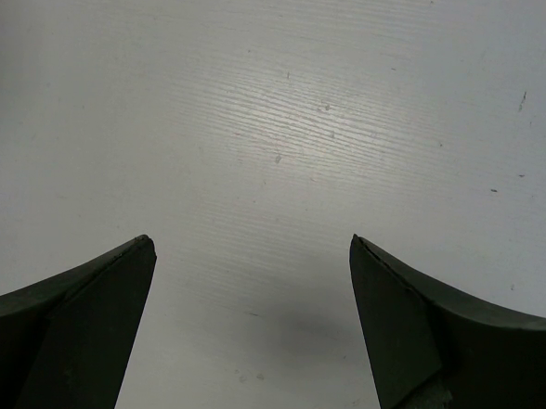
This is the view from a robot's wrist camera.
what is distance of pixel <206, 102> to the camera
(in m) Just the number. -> 0.301
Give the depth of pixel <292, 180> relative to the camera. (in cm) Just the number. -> 29.3
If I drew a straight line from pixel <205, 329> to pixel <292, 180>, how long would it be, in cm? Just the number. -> 14.6
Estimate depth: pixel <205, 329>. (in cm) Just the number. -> 30.7
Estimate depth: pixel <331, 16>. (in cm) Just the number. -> 28.6
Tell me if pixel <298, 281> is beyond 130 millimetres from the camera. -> Yes
